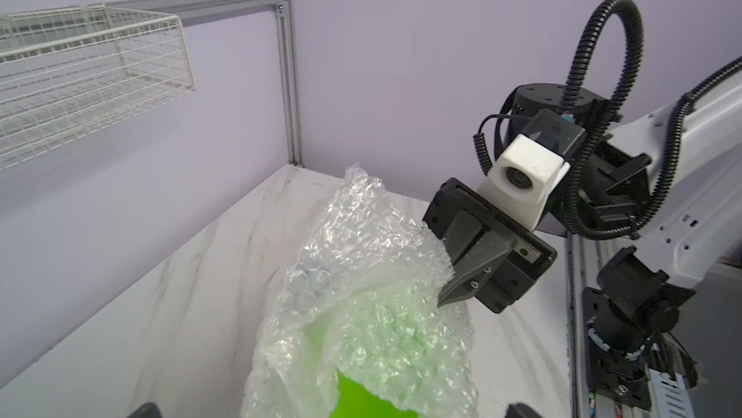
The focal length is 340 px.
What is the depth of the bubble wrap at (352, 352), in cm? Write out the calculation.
True size: about 8.7 cm
Endpoints: (254, 352), (468, 352)
Size in pixels = 468 - 254 = 214 px
Depth = focal length * true size / size in pixels = 340 * 8.7 / 214 = 13.8 cm
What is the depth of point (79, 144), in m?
0.493
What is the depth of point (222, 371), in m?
0.489
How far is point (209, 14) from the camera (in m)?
0.603
